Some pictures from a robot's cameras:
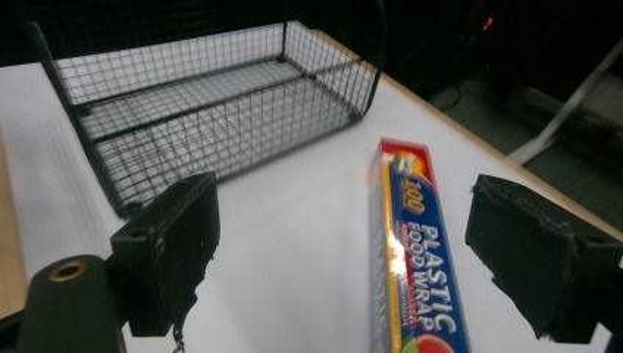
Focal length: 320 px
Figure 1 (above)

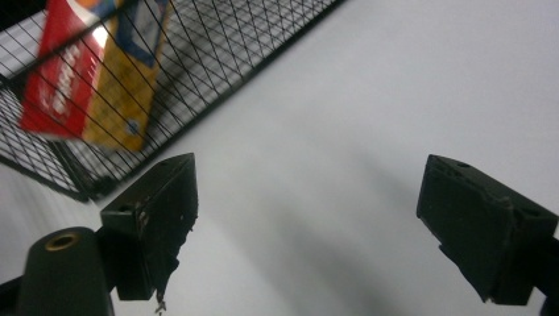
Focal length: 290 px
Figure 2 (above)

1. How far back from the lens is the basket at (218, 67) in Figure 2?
It's 25.8 cm away.
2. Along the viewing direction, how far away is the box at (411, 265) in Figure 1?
It's roughly 24.5 cm from the lens.
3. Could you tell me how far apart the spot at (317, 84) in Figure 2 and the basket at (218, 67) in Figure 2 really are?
9.2 cm or so.
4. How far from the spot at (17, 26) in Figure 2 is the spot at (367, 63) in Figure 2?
The distance is about 41.9 cm.
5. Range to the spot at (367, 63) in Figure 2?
Roughly 23.5 cm from the viewpoint.
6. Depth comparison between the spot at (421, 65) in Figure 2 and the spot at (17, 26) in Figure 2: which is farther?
The spot at (17, 26) in Figure 2, it's more distant.
